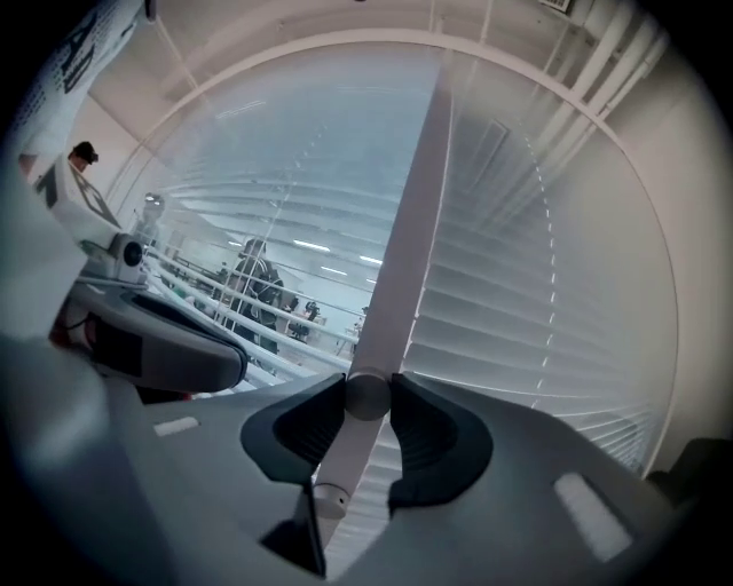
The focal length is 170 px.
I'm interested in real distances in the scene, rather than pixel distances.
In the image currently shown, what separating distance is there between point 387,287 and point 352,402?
2.95 inches

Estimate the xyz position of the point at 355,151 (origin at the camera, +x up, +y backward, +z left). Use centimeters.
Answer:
(18.3, -19.3, 1.5)

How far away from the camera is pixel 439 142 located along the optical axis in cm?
12.7

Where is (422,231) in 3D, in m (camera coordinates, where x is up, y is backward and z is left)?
(0.040, -0.114, -0.038)

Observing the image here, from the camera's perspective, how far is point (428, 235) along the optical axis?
114mm

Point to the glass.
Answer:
(258, 282)

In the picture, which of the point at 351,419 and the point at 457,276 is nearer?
the point at 351,419

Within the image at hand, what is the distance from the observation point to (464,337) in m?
0.131

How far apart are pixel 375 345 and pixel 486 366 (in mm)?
105

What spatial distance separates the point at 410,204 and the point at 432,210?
1.7 centimetres

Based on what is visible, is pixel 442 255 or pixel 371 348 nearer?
pixel 371 348

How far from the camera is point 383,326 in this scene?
0.108 metres

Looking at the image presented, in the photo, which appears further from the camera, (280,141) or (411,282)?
(280,141)

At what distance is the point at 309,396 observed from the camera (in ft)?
0.214

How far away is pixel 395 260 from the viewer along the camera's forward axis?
11.1 centimetres

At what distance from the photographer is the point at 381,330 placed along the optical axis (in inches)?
4.24

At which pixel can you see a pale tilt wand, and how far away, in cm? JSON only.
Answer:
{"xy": [368, 395], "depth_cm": 9.4}

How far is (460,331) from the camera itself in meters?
0.131

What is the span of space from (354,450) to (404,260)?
0.133m
